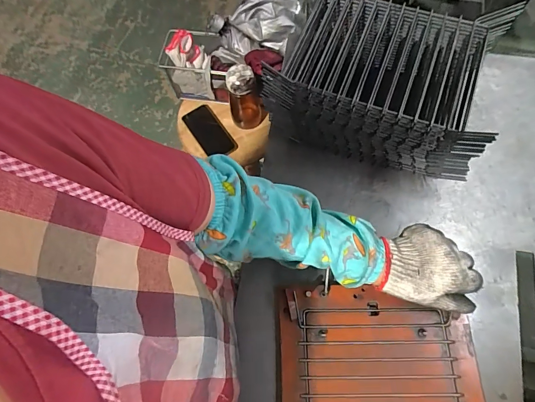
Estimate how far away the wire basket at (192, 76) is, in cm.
88.4
